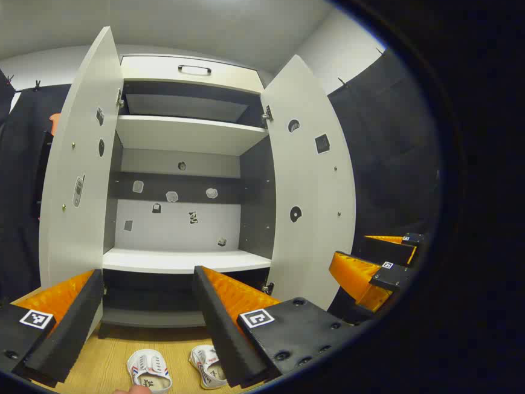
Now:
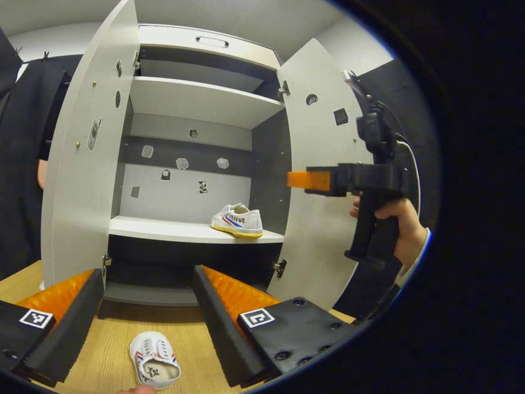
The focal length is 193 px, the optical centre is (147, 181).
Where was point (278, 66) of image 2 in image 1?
[261, 89]
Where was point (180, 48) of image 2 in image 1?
[163, 81]
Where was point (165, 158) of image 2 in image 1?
[155, 191]
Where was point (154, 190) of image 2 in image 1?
[146, 223]
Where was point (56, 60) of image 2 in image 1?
[47, 89]
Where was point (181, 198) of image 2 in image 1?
[172, 229]
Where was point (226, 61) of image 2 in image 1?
[209, 90]
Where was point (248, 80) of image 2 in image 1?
[232, 107]
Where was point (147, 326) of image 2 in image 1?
[144, 344]
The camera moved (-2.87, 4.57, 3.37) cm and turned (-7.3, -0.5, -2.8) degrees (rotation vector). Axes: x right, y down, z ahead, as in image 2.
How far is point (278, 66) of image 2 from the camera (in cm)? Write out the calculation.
In image 1: (261, 89)
Lens distortion: too large to triangulate
Depth ≈ 45.6 cm
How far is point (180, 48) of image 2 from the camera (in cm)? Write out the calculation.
In image 1: (163, 81)
Lens distortion: too large to triangulate
Depth ≈ 49.3 cm
